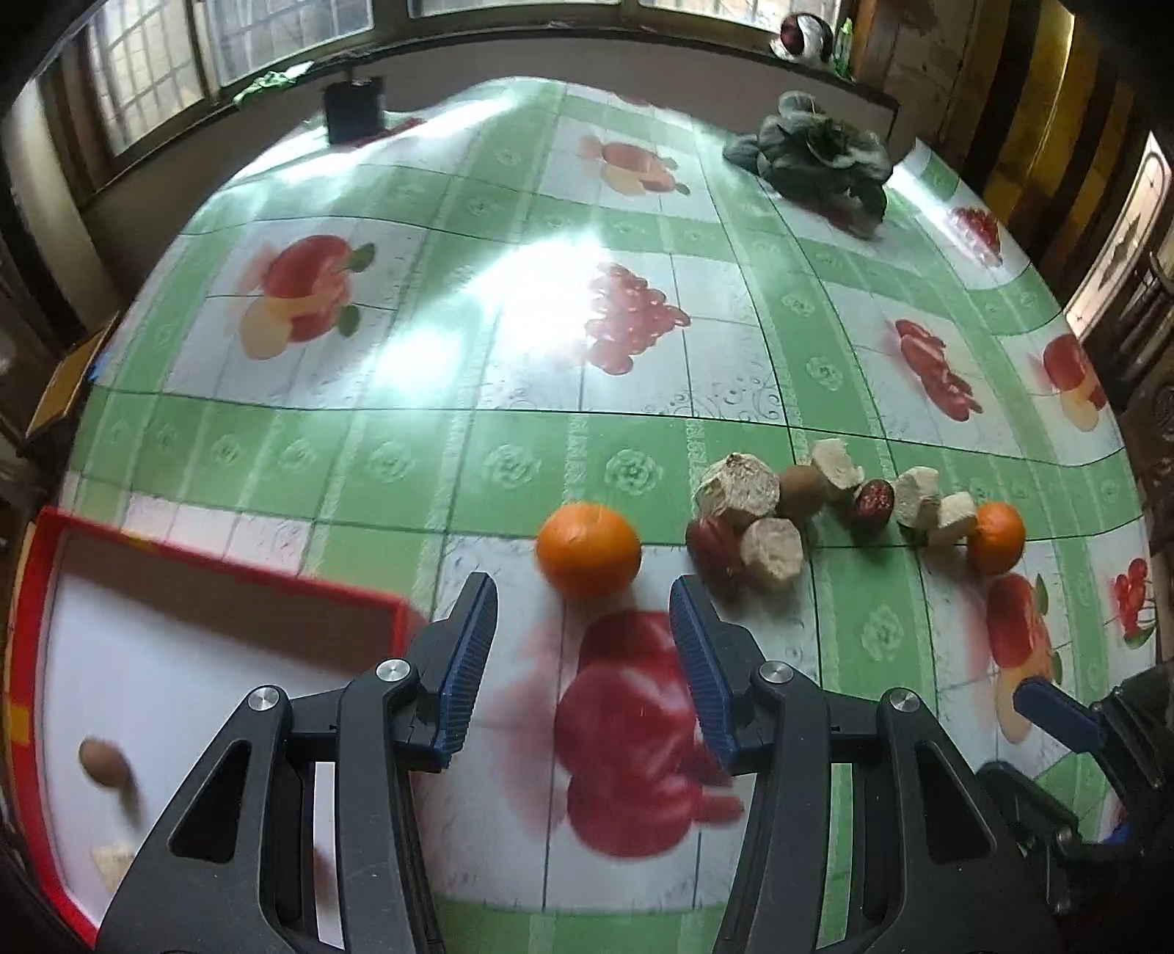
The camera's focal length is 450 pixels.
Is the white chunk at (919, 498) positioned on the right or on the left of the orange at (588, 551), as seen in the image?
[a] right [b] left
a
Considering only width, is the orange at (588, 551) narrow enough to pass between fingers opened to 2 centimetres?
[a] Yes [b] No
b
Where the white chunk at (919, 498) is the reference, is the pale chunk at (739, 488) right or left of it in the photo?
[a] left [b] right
a
